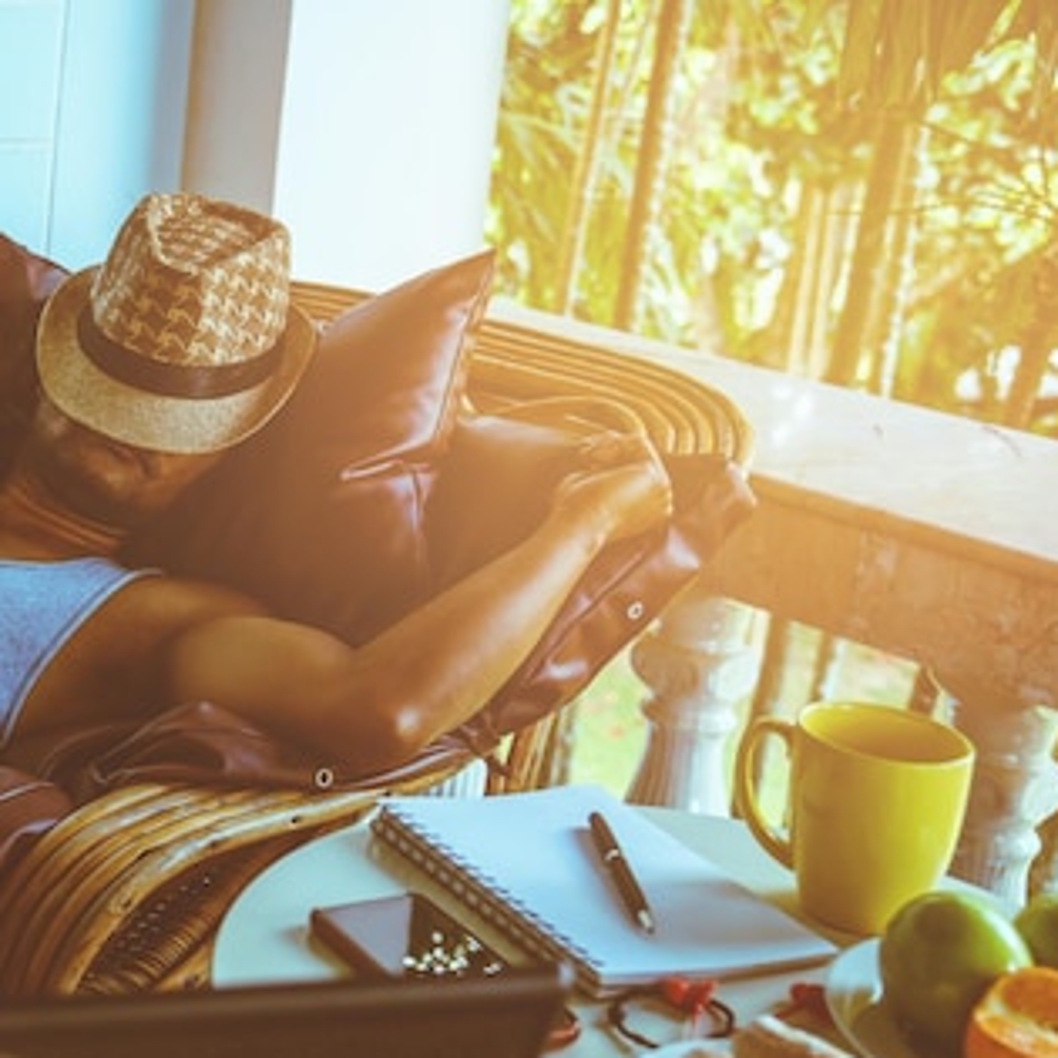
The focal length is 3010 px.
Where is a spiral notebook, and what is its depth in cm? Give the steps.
Pixel: (579, 891)
Opposite edges: (377, 817), (831, 955)
Apparent span = √((831 - 377)² + (955 - 817)²) = 475 px
Physical span ≈ 23.2 cm
Distance from the camera = focal length × physical span / apparent span = 3010 × 23.2 / 475 = 147.0 cm
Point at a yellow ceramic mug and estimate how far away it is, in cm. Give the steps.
Pixel: (861, 807)
Opposite edges: (851, 703), (868, 935)
Apparent span = √((868 - 851)² + (935 - 703)²) = 233 px
Physical span ≈ 11.1 cm
Distance from the camera = focal length × physical span / apparent span = 3010 × 11.1 / 233 = 143.4 cm
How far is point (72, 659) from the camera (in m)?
1.930
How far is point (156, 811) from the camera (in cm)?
169.7
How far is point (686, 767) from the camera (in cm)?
218.7
